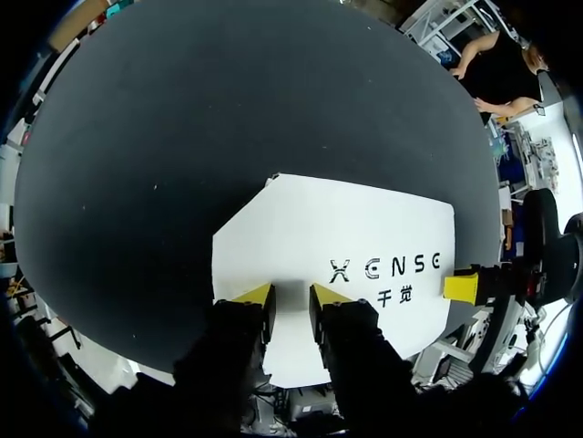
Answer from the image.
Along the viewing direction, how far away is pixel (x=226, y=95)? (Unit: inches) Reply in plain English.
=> In this image, the depth of pixel (x=226, y=95) is roughly 5.9 inches.
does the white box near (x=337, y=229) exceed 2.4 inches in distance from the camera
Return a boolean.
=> True
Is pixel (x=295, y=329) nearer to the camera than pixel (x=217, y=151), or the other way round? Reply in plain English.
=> The nearer to the camera, of pixel (x=217, y=151) and pixel (x=295, y=329), is pixel (x=295, y=329).
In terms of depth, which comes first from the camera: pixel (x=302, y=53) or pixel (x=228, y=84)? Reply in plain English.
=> The nearer to the camera, of pixel (x=302, y=53) and pixel (x=228, y=84), is pixel (x=228, y=84).
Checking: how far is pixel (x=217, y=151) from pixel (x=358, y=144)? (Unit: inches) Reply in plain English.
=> Pixel (x=217, y=151) and pixel (x=358, y=144) sit about 5.3 inches from each other.
